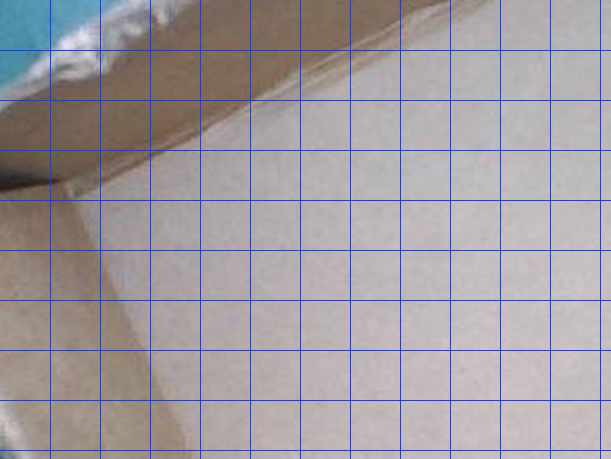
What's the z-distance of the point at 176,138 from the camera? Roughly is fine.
24 centimetres
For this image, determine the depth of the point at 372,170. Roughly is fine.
24 centimetres
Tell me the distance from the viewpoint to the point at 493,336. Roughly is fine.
25 centimetres
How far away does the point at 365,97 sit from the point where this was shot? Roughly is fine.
24 centimetres
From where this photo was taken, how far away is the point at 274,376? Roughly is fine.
24 centimetres
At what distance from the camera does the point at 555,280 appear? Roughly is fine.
25 centimetres
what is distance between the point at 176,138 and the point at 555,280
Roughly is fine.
10 centimetres
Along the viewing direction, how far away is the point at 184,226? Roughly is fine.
24 centimetres
